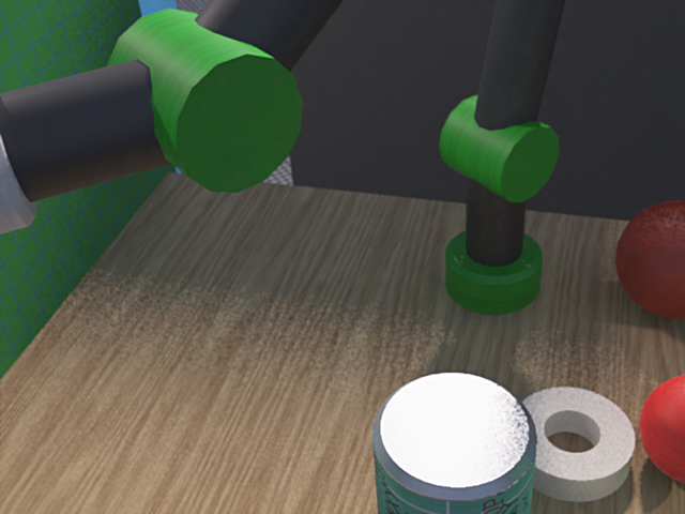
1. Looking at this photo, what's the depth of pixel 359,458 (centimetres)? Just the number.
52.1
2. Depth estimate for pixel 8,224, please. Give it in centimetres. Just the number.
30.3
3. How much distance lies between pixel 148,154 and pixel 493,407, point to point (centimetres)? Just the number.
19.6
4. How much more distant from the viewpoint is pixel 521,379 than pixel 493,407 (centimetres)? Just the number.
16.2
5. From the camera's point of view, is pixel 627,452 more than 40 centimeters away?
yes
